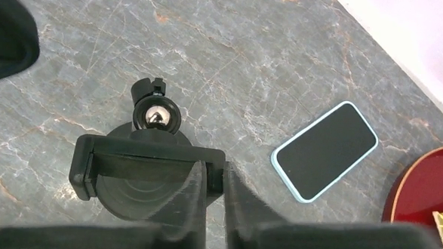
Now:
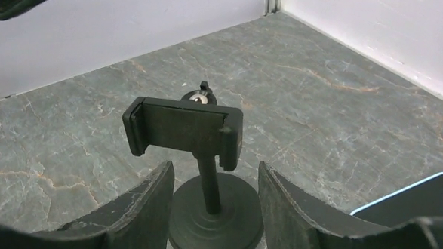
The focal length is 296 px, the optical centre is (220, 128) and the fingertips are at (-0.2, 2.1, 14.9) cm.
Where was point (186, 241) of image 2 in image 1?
[122, 205]
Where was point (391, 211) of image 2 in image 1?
[305, 145]
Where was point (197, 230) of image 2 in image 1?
[133, 194]
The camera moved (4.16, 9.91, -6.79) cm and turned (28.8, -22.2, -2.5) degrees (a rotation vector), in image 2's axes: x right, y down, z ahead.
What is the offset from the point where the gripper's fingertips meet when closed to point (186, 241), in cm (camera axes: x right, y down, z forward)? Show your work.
Match in image 1: (122, 205)
Lens distortion: small
With the camera's turn undone = (122, 205) rotated by (-28.8, 22.2, 2.5) degrees = (223, 393)
Shift in y = 393 - 241 = 152 px
Pixels from centre = 393 - 128 = 265 px
Depth = (focal length * move down - pixels from centre * move ahead) / shift = (296 * 9.91 - 265 * (-6.79)) / 152 = (2933.36 - (-1799.35)) / 152 = 4732.71 / 152 = 31.1 cm
Right of the camera = (x - centre x) * depth / focal length = (186 - 220) * 31.1 / 296 = -3.6 cm
Down from the camera = (y - centre y) * depth / focal length = (241 - 128) * 31.1 / 296 = 11.9 cm
Offset = (right, down, depth) - fingertips = (-3.6, 11.9, 31.1) - (-0.2, 2.1, 14.9) = (-3.4, 9.8, 16.2) cm
Between the fingers? no
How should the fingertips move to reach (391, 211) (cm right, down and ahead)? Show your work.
Match in image 1: (305, 145)
Lens distortion: small
With the camera's turn undone = (305, 145) rotated by (-28.8, 22.2, 2.5) degrees = (489, 354)
Shift in y = 354 - 211 = 143 px
Pixels from centre = 354 - 128 = 226 px
Depth = (focal length * move down - pixels from centre * move ahead) / shift = (296 * 9.91 - 226 * (-6.79)) / 143 = (2933.36 - (-1534.54)) / 143 = 4467.9 / 143 = 31.2 cm
Right of the camera: about 18.2 cm
Down from the camera: about 8.8 cm
Offset = (right, down, depth) - fingertips = (18.2, 8.8, 31.2) - (-0.2, 2.1, 14.9) = (18.4, 6.7, 16.3) cm
Between the fingers? no
